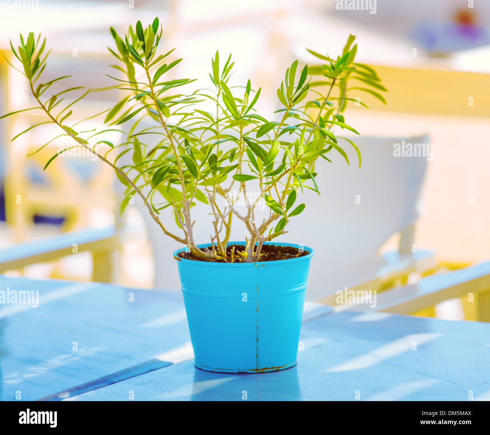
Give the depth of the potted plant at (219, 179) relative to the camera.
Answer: about 39 inches
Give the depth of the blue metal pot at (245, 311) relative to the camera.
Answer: about 37 inches
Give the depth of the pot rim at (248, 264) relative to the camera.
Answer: about 37 inches
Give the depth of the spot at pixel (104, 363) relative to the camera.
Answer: about 40 inches
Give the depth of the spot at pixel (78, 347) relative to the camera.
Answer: about 42 inches
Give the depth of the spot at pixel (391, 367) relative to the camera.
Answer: about 38 inches
